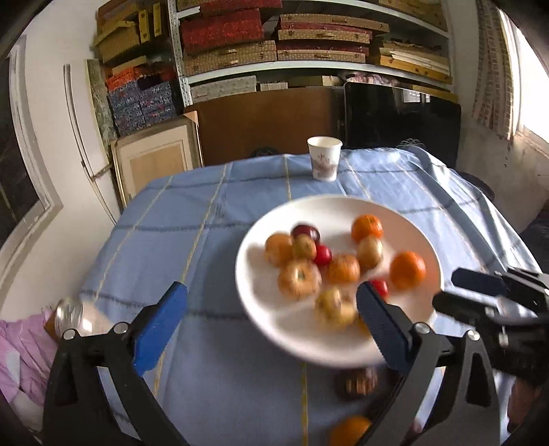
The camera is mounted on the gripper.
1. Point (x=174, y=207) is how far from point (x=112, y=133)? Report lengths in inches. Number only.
51.5
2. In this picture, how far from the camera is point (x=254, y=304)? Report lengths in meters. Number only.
0.206
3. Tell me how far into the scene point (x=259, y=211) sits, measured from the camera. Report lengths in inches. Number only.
14.9
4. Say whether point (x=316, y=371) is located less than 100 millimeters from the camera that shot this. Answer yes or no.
No
